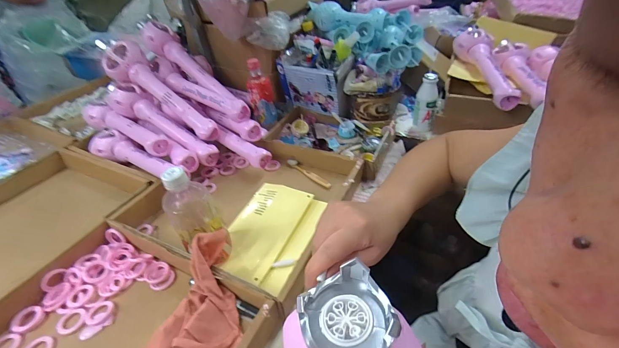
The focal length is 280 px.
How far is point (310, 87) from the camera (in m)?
0.755
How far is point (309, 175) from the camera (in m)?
0.646
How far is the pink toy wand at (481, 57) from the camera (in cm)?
71.5
